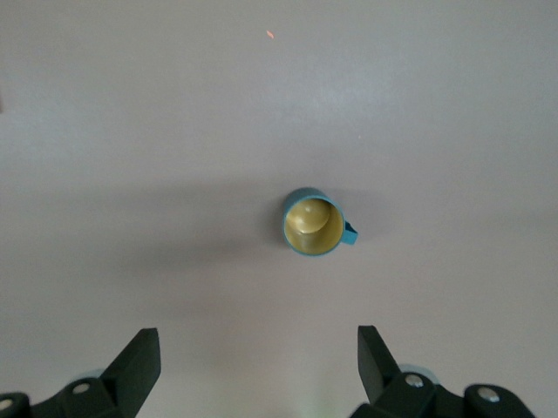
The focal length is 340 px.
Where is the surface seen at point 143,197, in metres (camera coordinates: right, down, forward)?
(-0.214, -0.020, 0.522)

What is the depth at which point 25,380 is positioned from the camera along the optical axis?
23.44 inches

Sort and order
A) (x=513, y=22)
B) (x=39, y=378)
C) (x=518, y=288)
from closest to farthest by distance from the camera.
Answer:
(x=513, y=22), (x=518, y=288), (x=39, y=378)

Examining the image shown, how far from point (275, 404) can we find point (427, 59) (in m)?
0.623

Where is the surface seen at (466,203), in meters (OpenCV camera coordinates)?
(0.289, -0.011, 0.524)

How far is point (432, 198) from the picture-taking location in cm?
52.2

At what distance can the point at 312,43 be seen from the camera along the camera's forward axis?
18.63 inches

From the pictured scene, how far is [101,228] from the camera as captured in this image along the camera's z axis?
534 millimetres

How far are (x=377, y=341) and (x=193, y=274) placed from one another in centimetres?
46.0

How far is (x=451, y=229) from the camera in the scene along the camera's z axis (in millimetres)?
533

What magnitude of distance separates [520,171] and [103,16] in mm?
653

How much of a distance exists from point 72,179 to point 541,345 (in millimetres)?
826

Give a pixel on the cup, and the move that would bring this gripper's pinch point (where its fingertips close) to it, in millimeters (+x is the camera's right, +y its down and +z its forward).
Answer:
(312, 225), offset (60, -35, 366)

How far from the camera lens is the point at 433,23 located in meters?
0.467

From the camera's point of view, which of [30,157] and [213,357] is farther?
[213,357]

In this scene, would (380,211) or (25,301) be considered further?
(25,301)

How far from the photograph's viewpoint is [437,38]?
0.471 metres

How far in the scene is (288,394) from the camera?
23.73 inches
